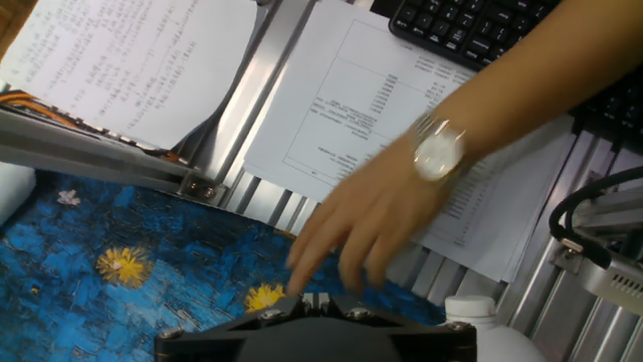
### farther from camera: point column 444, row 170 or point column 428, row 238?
point column 428, row 238

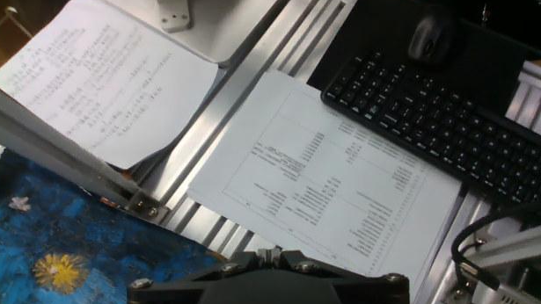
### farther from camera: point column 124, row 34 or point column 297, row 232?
point column 124, row 34

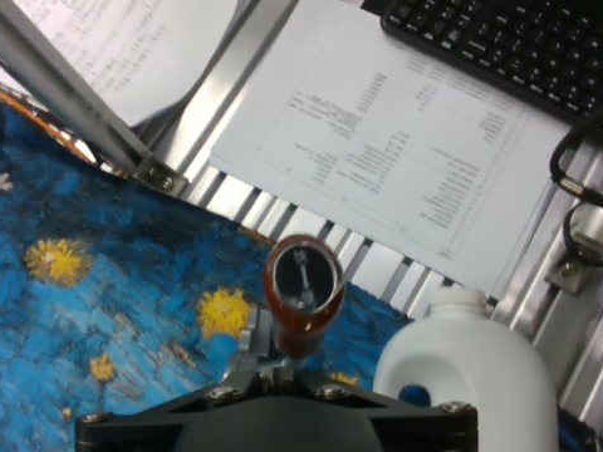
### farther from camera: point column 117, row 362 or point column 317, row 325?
point column 117, row 362

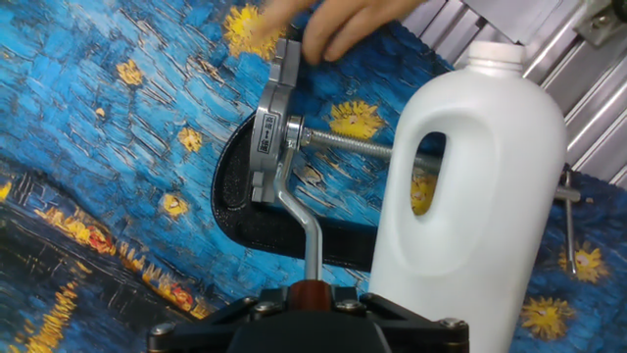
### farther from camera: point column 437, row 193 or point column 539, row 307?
point column 539, row 307

